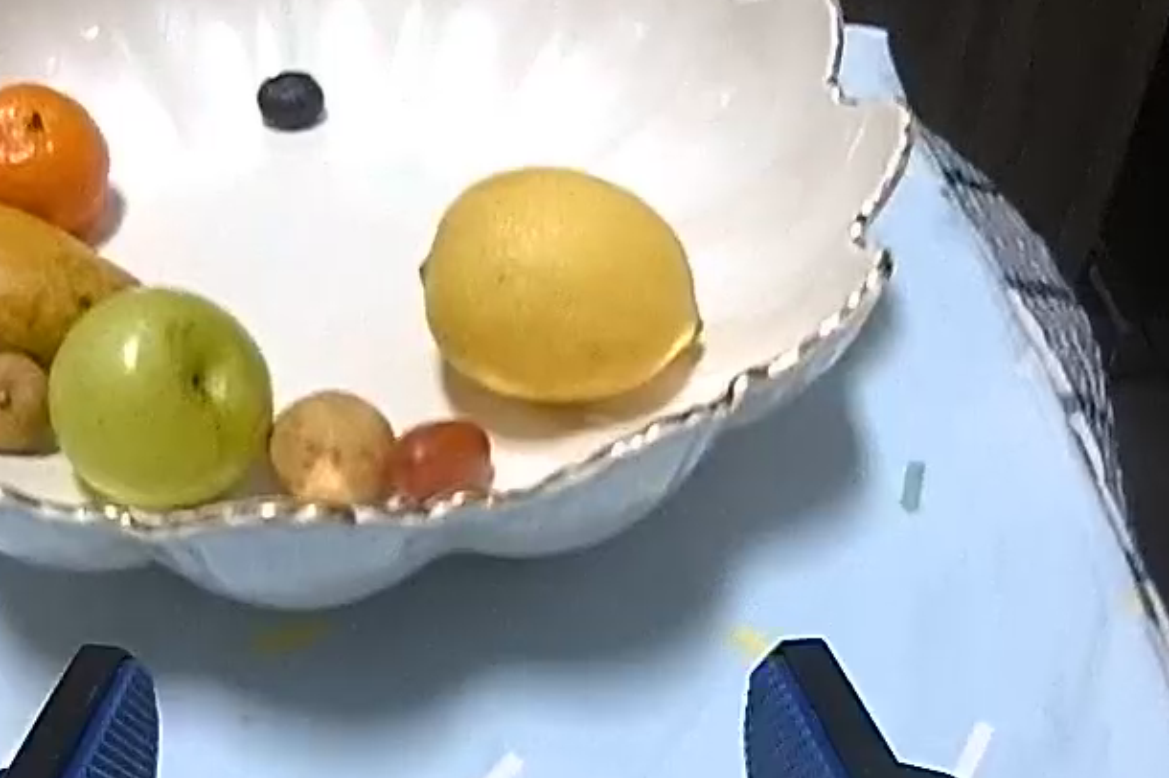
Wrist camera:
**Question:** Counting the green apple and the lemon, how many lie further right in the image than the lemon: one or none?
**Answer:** none

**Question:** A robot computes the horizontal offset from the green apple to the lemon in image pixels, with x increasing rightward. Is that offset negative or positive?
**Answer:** positive

